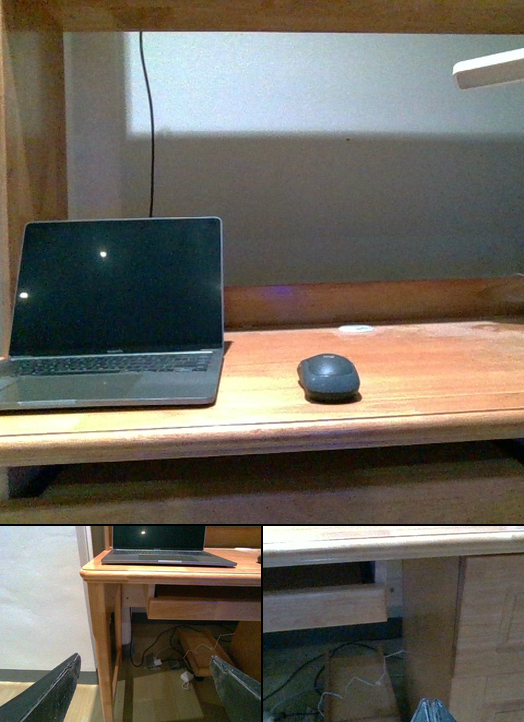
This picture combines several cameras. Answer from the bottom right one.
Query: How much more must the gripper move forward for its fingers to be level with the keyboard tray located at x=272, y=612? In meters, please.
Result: Approx. 0.261 meters.
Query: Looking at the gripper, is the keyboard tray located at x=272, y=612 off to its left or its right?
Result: Left.
